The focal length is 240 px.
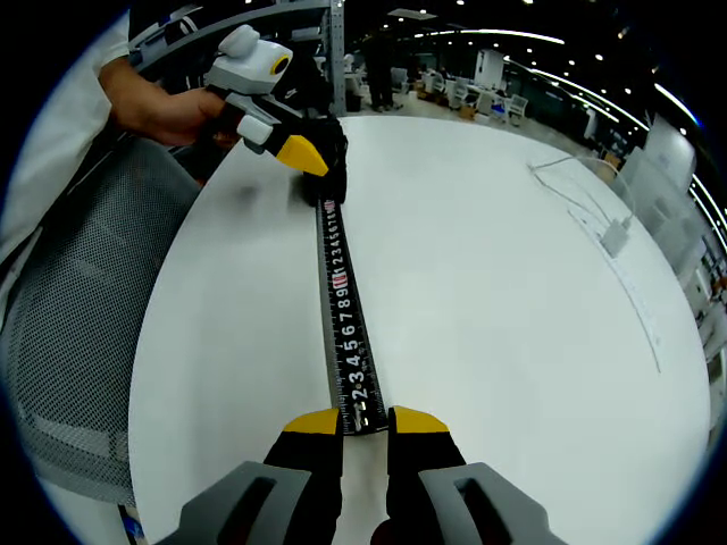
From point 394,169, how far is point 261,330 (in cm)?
24.3

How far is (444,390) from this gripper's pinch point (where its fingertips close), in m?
0.04

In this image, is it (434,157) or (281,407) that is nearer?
(281,407)

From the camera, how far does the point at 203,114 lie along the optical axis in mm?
159

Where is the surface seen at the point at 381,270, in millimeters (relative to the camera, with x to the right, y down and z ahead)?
(11, -13, 183)

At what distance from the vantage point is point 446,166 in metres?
0.29

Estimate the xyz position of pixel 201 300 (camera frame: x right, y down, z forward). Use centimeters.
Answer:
(-13.8, 1.0, 16.7)

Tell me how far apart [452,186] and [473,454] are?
270mm

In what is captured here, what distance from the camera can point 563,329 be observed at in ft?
0.49

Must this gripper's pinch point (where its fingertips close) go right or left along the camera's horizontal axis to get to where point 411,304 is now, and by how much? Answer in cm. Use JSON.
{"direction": "right", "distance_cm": 2.7}

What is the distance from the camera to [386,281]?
178 mm

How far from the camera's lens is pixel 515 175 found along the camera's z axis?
11.64 inches

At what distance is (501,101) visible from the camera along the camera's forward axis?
244.9 centimetres

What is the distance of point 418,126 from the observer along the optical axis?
0.39m

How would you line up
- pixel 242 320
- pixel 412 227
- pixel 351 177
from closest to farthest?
pixel 242 320 < pixel 412 227 < pixel 351 177

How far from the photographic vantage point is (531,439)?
107mm

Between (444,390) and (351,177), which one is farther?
(351,177)

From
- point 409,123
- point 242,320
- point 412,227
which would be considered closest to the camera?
point 242,320

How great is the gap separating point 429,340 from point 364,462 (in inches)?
3.43

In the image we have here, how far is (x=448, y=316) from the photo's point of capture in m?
0.16

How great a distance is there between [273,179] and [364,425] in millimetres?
297

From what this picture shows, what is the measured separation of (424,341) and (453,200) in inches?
6.65

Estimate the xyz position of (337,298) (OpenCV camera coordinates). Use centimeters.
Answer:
(-2.0, 0.7, 16.5)

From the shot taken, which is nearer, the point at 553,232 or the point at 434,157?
the point at 553,232

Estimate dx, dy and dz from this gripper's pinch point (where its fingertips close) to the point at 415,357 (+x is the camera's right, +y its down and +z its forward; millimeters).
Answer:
(26, -19, 19)

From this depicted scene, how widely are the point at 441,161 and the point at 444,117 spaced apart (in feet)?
10.51

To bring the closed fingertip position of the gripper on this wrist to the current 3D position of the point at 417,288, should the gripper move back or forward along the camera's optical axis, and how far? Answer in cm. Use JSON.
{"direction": "forward", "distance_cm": 4.8}
